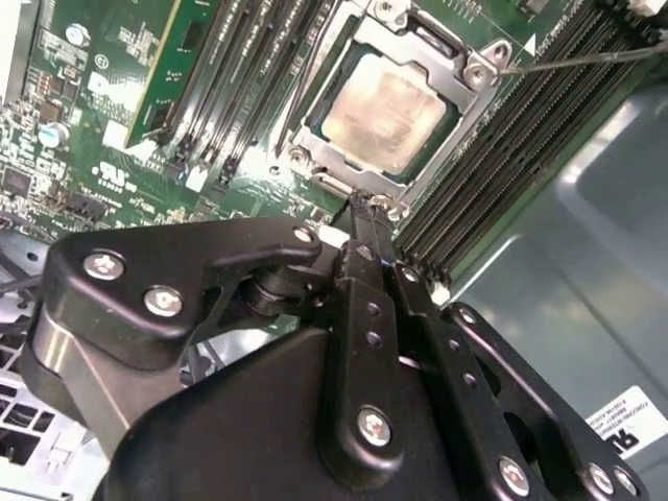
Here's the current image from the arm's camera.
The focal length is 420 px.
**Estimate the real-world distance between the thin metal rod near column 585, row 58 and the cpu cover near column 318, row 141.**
I get 113 mm.

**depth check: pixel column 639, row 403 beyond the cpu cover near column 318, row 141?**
No.

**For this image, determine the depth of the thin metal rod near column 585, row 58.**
Somewhere near 165 mm.

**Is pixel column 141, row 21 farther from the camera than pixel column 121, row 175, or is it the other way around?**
Pixel column 121, row 175, by depth.

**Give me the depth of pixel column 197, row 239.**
Approximately 89 mm.

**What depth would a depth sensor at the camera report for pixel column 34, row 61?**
Depth: 165 mm.

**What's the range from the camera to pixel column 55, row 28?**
I'd say 159 mm.

